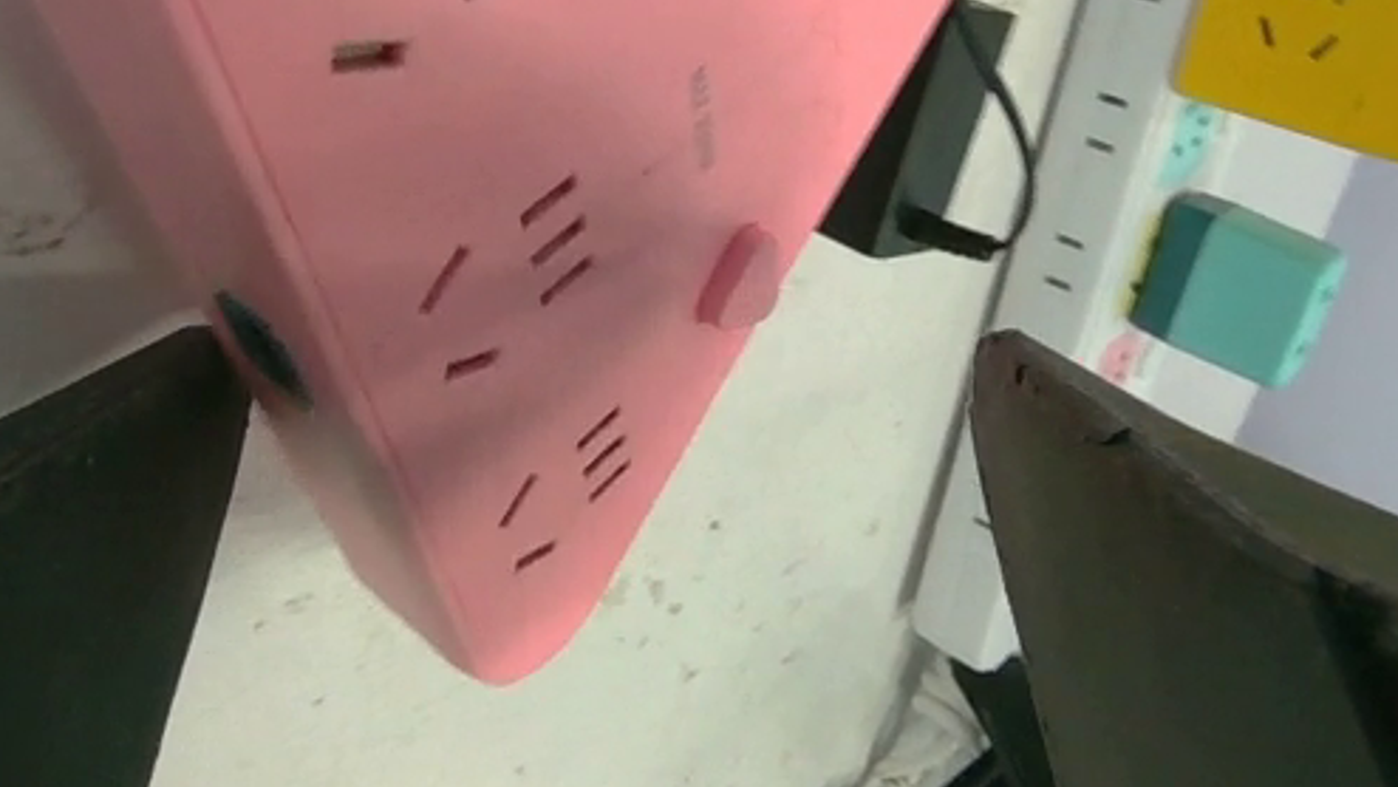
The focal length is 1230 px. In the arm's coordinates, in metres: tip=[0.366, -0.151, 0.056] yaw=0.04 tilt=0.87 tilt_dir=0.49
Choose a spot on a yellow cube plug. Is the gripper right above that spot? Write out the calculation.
Yellow cube plug: at (1348, 9)
Where the gripper would land: (605, 352)
Error right in the image ≈ 0.233 m
Error up in the image ≈ -0.018 m (measured parallel to the ground, though from here the point appears above the landing spot)
Image right, in the arm's axes = (cos(yaw), sin(yaw)) = (cos(0.04), sin(0.04)) = (0.999, 0.040)
Image up, in the arm's axes = (-sin(yaw), cos(yaw)) = (-0.040, 0.999)
Move = error right × image right + error up × image up = 0.233 × (0.999, 0.040) + (-0.018) × (-0.040, 0.999) = (0.233, -0.009) m
Goal = tip + move = (0.366, -0.151) + (0.233, -0.009) = (0.599, -0.160) m
Length of the move = √(0.233² + (-0.009)²) = 0.233 m
Lined up (within 0.02 m)? 0.233 ≥ 0.02, so no
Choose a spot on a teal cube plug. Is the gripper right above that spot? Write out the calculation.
Teal cube plug: at (1238, 290)
Where the gripper would land: (605, 352)
Error right in the image ≈ 0.236 m
Error up in the image ≈ -0.105 m (measured parallel to the ground, though from here the point appears above the landing spot)
Image right, in the arm's axes = (cos(yaw), sin(yaw)) = (cos(0.04), sin(0.04)) = (0.999, 0.040)
Image up, in the arm's axes = (-sin(yaw), cos(yaw)) = (-0.040, 0.999)
Move = error right × image right + error up × image up = 0.236 × (0.999, 0.040) + (-0.105) × (-0.040, 0.999) = (0.240, -0.095) m
Goal = tip + move = (0.366, -0.151) + (0.240, -0.095) = (0.606, -0.246) m
Length of the move = √(0.240² + (-0.095)²) = 0.258 m
Lined up (within 0.02 m)? 0.258 ≥ 0.02, so no
